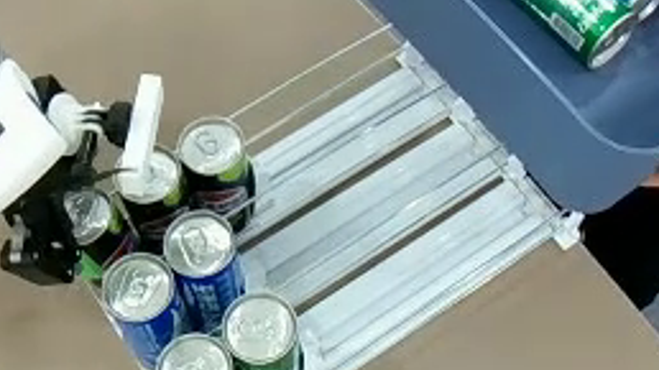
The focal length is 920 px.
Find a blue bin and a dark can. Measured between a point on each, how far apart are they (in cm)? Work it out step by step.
Blue bin: pixel (588, 133), depth ≈ 56.3 cm
Dark can: pixel (197, 248), depth ≈ 64.4 cm
Gap in the image plane ≈ 26.6 cm
Depth gap = 64.4 - 56.3 = 8.1 cm
Straight-line distance = √(gap in the image plane² + depth gap²) = √(26.6² + 8.1²) = 27.8 cm
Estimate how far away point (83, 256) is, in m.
0.680
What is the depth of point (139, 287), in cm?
63.3
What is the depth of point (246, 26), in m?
0.883
